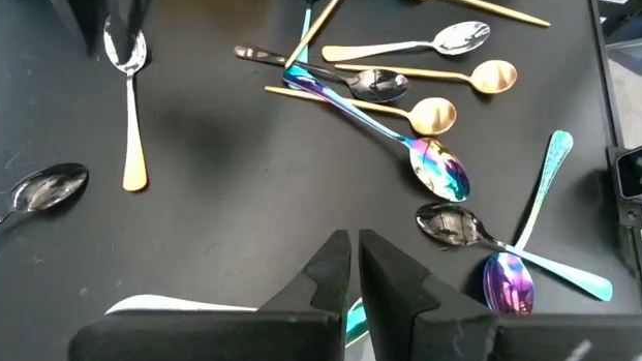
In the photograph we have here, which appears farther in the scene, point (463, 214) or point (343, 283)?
point (463, 214)

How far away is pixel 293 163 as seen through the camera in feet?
0.962

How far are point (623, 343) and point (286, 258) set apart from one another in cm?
24.1

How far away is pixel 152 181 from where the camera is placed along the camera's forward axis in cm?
27.8

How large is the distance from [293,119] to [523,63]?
0.254 metres

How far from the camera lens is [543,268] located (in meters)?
0.279

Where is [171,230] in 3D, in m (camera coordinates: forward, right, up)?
(0.265, -0.120, -0.040)

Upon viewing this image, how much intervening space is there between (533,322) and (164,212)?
27.9cm

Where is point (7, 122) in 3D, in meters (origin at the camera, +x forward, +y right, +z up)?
(0.286, -0.270, 0.050)

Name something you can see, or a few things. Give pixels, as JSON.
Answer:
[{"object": "teal spoon", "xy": [353, 318]}]

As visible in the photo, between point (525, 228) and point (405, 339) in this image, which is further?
point (525, 228)

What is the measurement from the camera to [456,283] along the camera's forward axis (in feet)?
0.881

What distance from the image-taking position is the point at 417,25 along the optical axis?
1.182ft

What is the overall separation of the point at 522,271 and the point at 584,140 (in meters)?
0.164

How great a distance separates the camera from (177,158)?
286 millimetres

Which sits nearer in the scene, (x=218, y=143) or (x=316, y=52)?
(x=218, y=143)

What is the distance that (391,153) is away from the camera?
304mm

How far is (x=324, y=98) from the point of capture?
315mm
